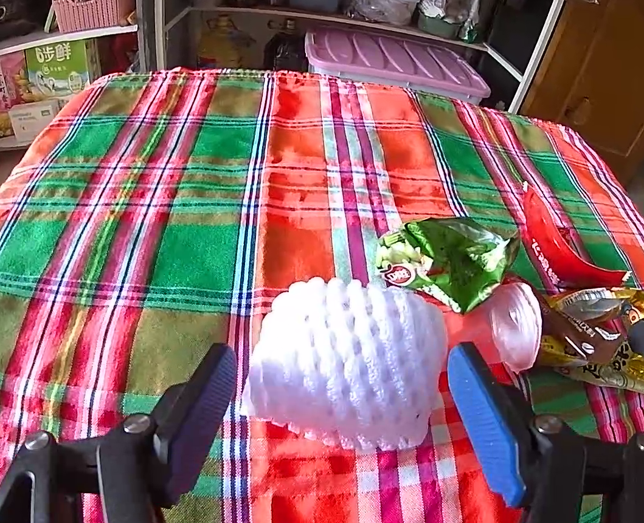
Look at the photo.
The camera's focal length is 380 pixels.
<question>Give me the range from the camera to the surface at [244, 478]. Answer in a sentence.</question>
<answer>Its depth is about 122 mm.</answer>
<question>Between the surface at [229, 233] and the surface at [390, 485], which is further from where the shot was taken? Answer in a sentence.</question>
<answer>That would be the surface at [229, 233].</answer>
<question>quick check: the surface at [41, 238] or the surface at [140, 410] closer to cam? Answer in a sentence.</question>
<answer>It looks like the surface at [140, 410] is nearer.</answer>
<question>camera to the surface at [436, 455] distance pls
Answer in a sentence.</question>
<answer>It's 136 mm away.</answer>
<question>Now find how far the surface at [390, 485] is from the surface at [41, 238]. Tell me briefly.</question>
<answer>approx 222 mm</answer>
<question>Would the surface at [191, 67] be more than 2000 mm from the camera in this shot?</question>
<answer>Nope</answer>
